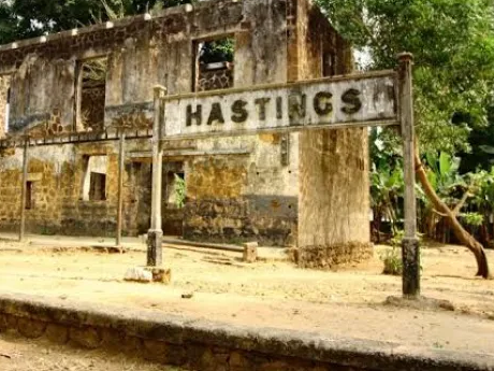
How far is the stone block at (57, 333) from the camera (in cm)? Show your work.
Opposite edges: (44, 330), (68, 335)
True size: about 17.4 cm
Size in the image = sqrt((68 - 44)^2 + (335 - 330)^2) = 25 px
Focal length: about 550 px
Distance from the camera = focal length * true size / size in the image = 550 * 17.4 / 25 = 382.8 cm
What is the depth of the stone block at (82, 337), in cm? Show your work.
Opposite edges: (69, 337), (100, 338)
True size: about 21.2 cm
Size in the image = sqrt((100 - 69)^2 + (338 - 337)^2) = 31 px
Distance from the camera = focal length * true size / size in the image = 550 * 21.2 / 31 = 376.1 cm
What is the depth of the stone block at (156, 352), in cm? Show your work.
Opposite edges: (143, 353), (166, 353)
True size: about 15.0 cm
Size in the image = 166 - 143 = 23 px
Distance from the camera = focal length * true size / size in the image = 550 * 15.0 / 23 = 358.7 cm
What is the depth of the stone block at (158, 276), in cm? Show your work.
Opposite edges: (146, 269), (171, 269)
True size: about 30.1 cm
Size in the image = 171 - 146 = 25 px
Distance from the camera = focal length * true size / size in the image = 550 * 30.1 / 25 = 662.2 cm
